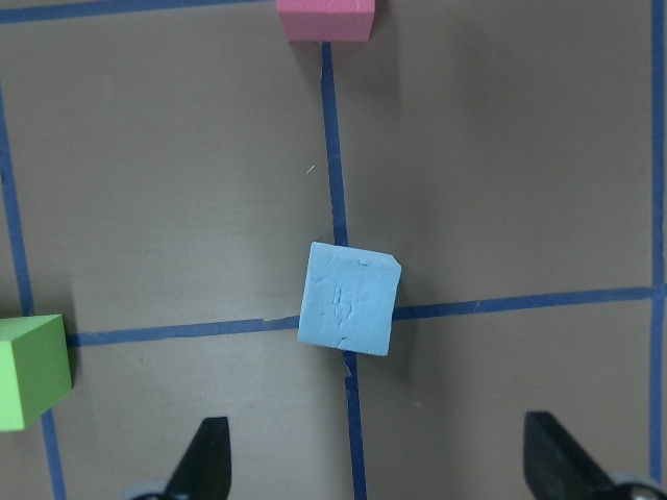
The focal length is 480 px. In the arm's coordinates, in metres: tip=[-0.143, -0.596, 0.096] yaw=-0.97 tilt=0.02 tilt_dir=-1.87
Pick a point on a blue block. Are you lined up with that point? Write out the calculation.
Blue block: at (350, 281)
Going straight down, the gripper lands at: (354, 313)
Gap right in the picture ~ -0.002 m
Gap up in the picture ~ 0.021 m
Picture right, in the arm's axes = (cos(yaw), sin(yaw)) = (cos(-0.97), sin(-0.97)) = (0.565, -0.825)
Picture up, in the arm's axes = (-sin(yaw), cos(yaw)) = (0.825, 0.565)
Move = gap right * picture right + gap up * picture up = -0.002 * (0.565, -0.825) + 0.021 * (0.825, 0.565) = (0.016, 0.014) m
Target = tip + move = (-0.143, -0.596) + (0.016, 0.014) = (-0.127, -0.582) m
Distance to move = sqrt(0.016**2 + 0.014**2) = 0.021 m
Lined up (within 0.02 m)? 0.021 >= 0.02, so no
